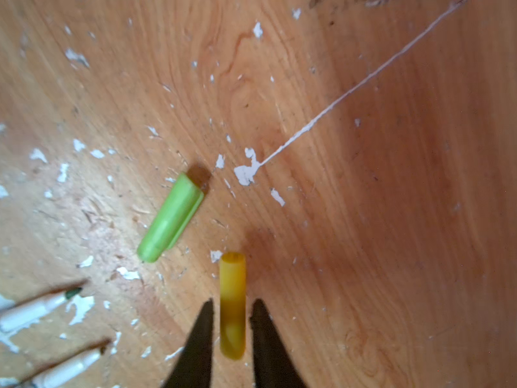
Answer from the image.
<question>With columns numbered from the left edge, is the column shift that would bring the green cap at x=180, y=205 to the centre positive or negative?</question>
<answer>Positive.</answer>
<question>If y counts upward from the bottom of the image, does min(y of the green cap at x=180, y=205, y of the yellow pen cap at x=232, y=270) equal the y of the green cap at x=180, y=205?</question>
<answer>No.</answer>
